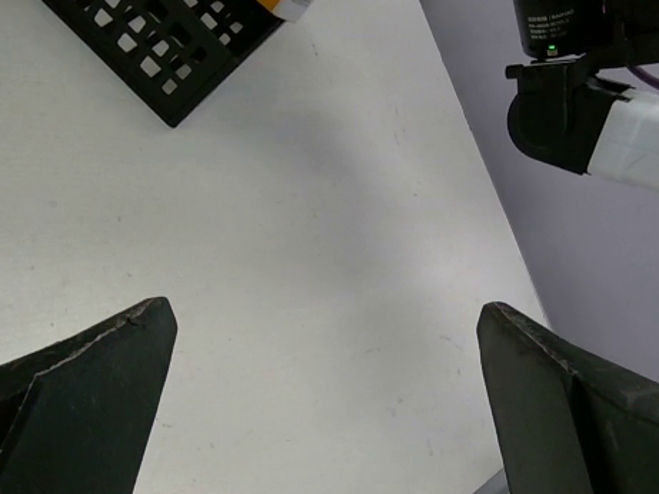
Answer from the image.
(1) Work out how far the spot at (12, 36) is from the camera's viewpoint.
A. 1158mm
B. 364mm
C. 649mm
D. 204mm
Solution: B. 364mm
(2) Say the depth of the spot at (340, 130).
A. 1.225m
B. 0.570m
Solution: B. 0.570m
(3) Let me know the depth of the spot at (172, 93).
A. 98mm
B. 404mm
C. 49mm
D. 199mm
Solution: B. 404mm
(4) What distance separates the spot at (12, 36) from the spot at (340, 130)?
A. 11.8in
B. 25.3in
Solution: A. 11.8in
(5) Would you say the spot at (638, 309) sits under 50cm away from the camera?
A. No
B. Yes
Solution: A. No
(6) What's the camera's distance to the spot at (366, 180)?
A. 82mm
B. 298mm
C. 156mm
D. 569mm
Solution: D. 569mm
